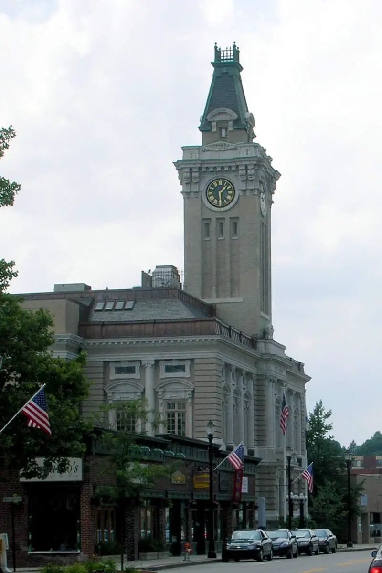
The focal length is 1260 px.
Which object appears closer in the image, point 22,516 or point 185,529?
point 22,516

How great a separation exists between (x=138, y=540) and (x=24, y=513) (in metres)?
7.84

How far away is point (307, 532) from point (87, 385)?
24.8m

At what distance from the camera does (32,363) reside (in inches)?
1843

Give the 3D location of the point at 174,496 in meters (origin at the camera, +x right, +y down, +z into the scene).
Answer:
(-0.86, 10.69, 64.12)

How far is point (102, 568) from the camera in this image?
40875 millimetres

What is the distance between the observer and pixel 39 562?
51.1 meters

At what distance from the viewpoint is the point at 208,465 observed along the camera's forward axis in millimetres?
72125

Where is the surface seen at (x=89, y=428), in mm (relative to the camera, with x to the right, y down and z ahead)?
(-3957, 5514, 48969)

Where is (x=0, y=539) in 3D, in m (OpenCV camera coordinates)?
(-7.08, 9.40, 46.91)

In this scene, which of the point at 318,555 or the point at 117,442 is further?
the point at 318,555

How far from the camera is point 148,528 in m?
60.0

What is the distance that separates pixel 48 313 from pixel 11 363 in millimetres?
4234

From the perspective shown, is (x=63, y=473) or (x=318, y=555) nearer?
(x=63, y=473)

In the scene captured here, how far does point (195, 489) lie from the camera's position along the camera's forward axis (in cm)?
6862

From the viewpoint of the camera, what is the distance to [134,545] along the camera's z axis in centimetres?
5694

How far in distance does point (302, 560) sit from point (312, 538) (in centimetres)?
1008

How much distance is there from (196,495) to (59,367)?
2230 centimetres

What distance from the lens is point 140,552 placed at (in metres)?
57.4

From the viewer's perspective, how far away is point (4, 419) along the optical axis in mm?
46312

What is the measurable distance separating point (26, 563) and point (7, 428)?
7.61 meters
